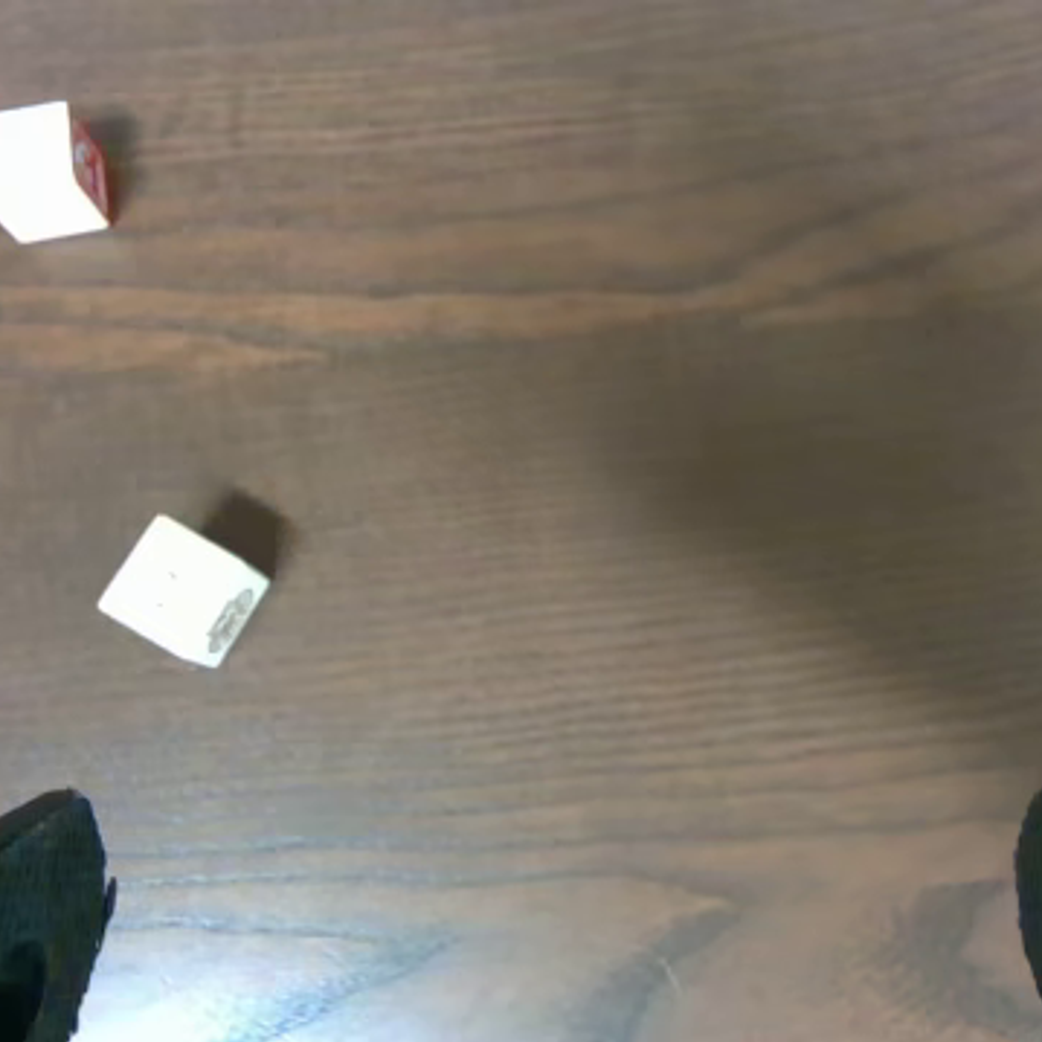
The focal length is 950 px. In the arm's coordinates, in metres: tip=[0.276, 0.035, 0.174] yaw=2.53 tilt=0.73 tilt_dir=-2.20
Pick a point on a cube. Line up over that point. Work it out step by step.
Cube: pixel (184, 596)
Spot straight below the gripper: (537, 828)
Error right in the picture ≈ -0.097 m
Error up in the picture ≈ 0.060 m
Picture right, in the arm's axes = (cos(yaw), sin(yaw)) = (cos(2.53), sin(2.53)) = (-0.819, 0.574)
Picture up, in the arm's axes = (-sin(yaw), cos(yaw)) = (-0.574, -0.819)
Move = error right · picture right + error up · picture up = -0.097 · (-0.819, 0.574) + 0.060 · (-0.574, -0.819) = (0.045, -0.105) m
Goal = tip + move = (0.276, 0.035) + (0.045, -0.105) = (0.321, -0.070) m
Distance to move = √(0.045² + (-0.105)²) = 0.114 m
Lined up before moving (within 0.02 m)? 0.114 ≥ 0.02, so no
